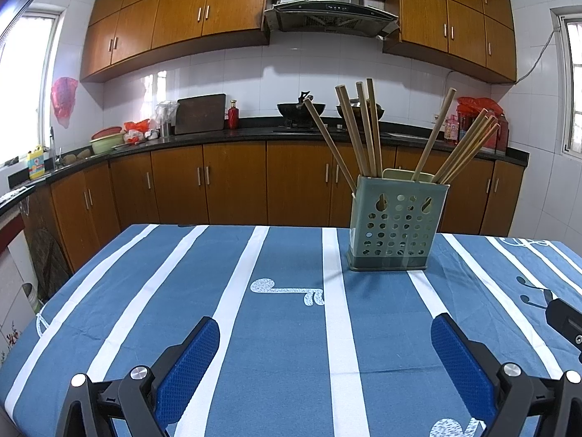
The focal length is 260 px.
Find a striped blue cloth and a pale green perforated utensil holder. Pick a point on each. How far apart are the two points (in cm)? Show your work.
Striped blue cloth: at (325, 398), depth ≈ 19.1 cm
Pale green perforated utensil holder: at (396, 213), depth ≈ 33.6 cm
Difference across the image ≈ 19.9 cm
Depth difference = 33.6 − 19.1 = 14.5 cm
Straight-line distance = √(difference across the image² + depth difference²) = √(19.9² + 14.5²) = 24.6 cm
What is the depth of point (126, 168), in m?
1.221
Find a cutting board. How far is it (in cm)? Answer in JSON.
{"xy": [199, 114], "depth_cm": 158.3}
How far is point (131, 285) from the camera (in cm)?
29.1
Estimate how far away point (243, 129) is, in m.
1.574
